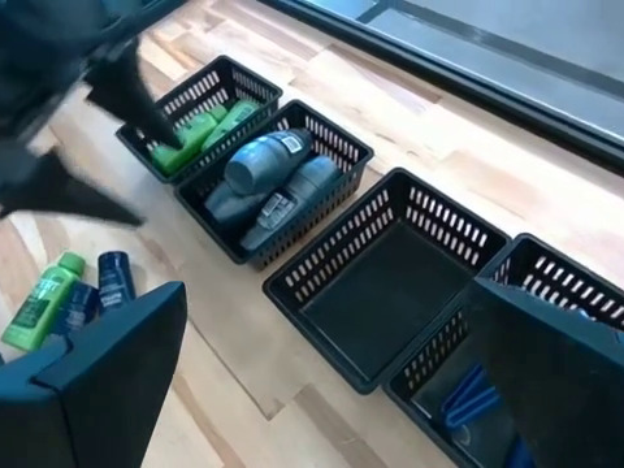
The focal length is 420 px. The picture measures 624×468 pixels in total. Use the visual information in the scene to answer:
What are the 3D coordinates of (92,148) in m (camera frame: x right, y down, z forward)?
(-0.275, -0.107, 0.520)

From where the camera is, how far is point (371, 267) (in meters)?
0.371

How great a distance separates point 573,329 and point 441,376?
26.2 centimetres

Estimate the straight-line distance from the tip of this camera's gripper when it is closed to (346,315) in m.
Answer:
0.249

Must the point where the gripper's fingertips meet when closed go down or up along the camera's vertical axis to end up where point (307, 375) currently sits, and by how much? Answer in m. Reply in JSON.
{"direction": "down", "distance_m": 0.094}

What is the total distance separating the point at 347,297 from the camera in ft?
1.185

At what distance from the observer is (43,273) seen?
39.8 cm

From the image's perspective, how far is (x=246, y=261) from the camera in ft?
1.146

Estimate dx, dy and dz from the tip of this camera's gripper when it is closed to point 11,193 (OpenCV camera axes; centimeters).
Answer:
(-15.7, -3.9, 9.5)

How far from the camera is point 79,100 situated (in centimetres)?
57.8

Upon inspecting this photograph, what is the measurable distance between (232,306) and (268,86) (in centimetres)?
23.2

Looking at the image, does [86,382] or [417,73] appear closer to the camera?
[86,382]

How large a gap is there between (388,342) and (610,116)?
128.8 centimetres

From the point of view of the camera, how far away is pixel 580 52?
1.389 metres

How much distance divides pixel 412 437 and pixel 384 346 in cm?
6.6

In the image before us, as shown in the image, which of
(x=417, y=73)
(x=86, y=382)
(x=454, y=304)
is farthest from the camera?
(x=417, y=73)

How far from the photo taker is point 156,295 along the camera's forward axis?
0.092 meters

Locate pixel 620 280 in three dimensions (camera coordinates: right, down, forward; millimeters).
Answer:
(240, 36, 337)

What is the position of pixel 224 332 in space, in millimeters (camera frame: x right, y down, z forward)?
(-76, 85, 366)

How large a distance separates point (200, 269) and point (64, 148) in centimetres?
28.6

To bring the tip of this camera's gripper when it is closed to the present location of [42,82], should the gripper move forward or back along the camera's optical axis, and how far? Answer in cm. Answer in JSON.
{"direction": "forward", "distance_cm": 11.3}

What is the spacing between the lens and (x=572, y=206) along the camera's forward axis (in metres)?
0.376

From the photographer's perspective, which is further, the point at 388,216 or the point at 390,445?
the point at 388,216

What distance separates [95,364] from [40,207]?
0.733 feet

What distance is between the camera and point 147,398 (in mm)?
84

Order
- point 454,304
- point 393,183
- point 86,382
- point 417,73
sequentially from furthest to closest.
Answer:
point 417,73
point 393,183
point 454,304
point 86,382
